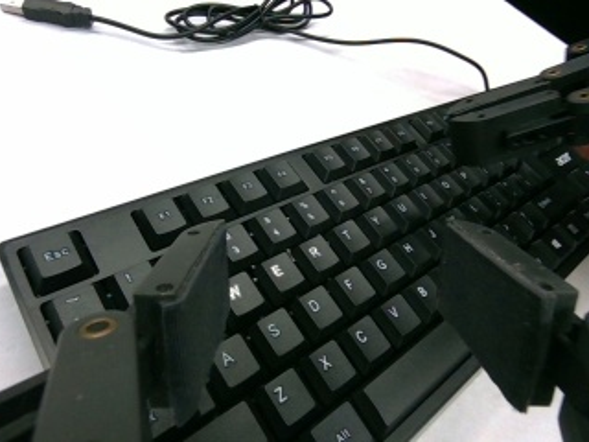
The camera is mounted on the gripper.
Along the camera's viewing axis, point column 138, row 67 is 23.4 cm out.
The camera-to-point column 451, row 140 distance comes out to 17.1 cm.
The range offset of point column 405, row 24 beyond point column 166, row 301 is 30.7 cm.
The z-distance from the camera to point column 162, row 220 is 15.1 cm.
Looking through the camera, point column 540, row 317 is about 6.8 cm away.
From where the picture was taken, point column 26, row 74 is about 20.6 cm away.
